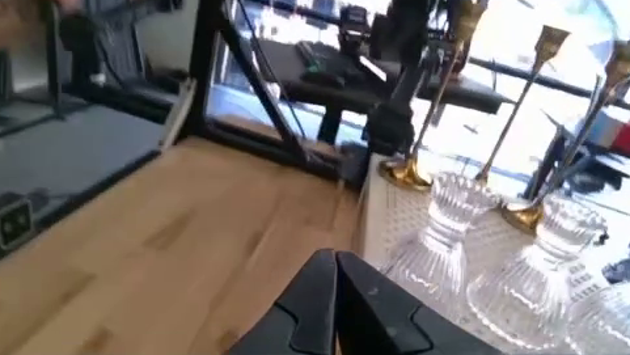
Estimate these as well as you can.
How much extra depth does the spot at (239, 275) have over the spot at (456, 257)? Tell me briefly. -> 23.2 cm.
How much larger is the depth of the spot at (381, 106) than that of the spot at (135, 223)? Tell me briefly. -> Looks like 21.8 cm.
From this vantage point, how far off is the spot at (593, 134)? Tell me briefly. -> About 216.9 cm from the camera.
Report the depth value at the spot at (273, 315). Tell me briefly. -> Looks like 6.8 cm.
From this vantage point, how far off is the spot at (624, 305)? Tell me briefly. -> It's roughly 28.1 cm from the lens.
